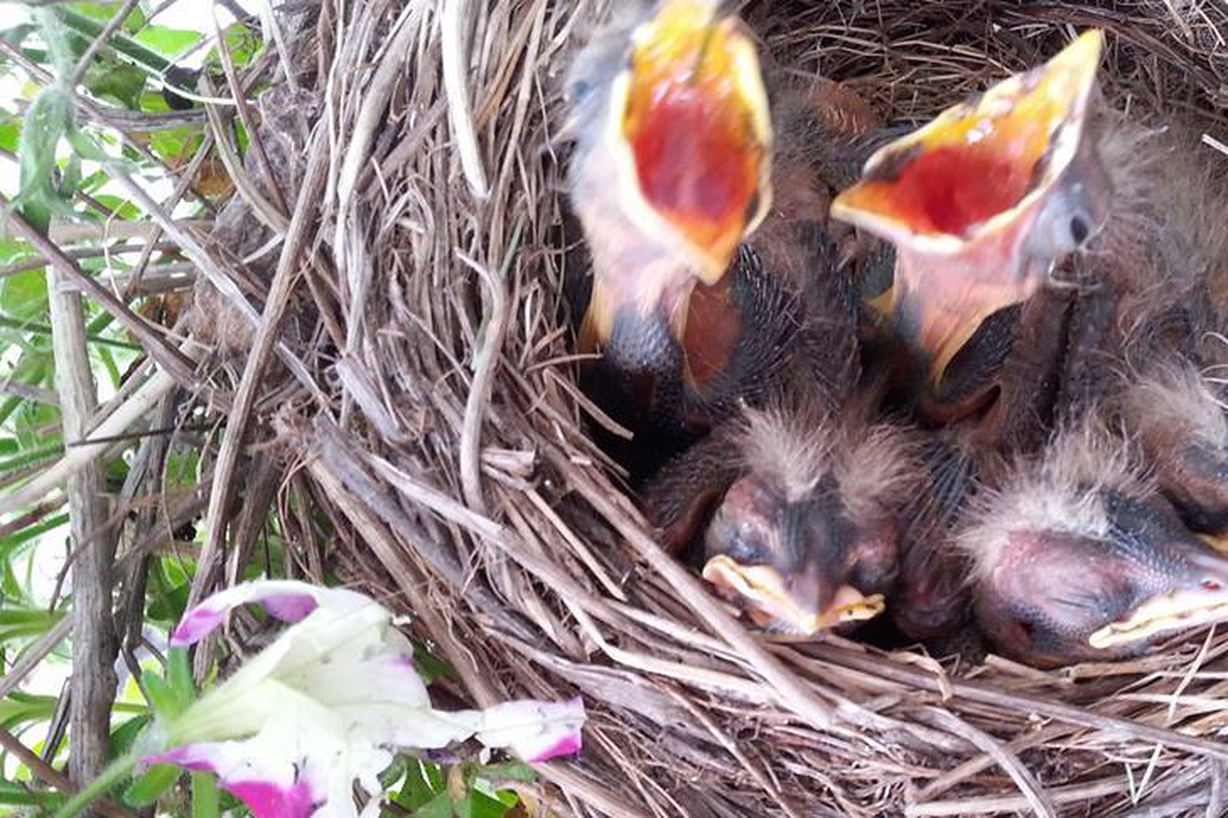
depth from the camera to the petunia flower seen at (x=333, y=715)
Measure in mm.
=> 215 mm
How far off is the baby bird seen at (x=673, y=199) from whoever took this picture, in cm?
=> 23.2 cm
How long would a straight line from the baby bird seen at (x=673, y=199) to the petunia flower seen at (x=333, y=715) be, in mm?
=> 69 mm
